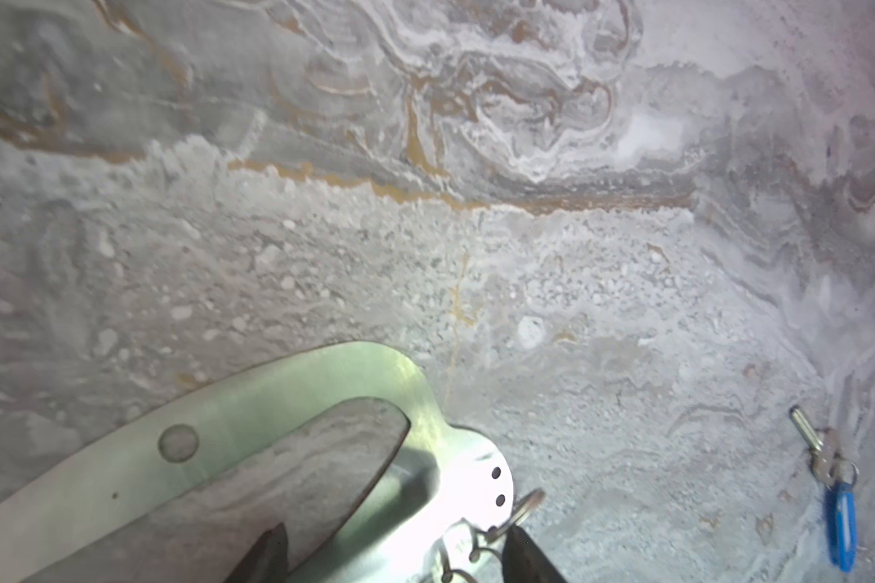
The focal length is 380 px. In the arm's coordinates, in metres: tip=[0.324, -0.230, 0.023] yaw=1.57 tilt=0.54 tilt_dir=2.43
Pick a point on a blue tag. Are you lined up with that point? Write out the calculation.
Blue tag: pixel (843, 528)
Spot straight below the gripper: (374, 522)
Offset right in the image ≈ 0.249 m
Offset up in the image ≈ -0.051 m
Image right, in the arm's axes = (cos(yaw), sin(yaw)) = (cos(1.57), sin(1.57)) = (0.001, 1.000)
Image up, in the arm's axes = (-sin(yaw), cos(yaw)) = (-1.000, 0.001)
Move = offset right * image right + offset up * image up = 0.249 * (0.001, 1.000) + (-0.051) * (-1.000, 0.001) = (0.051, 0.249) m
Goal = tip + move = (0.324, -0.230) + (0.051, 0.249) = (0.375, 0.019) m
Distance to move = sqrt(0.051^2 + 0.249^2) = 0.254 m
Lined up (within 0.02 m)? 0.254 >= 0.02, so no
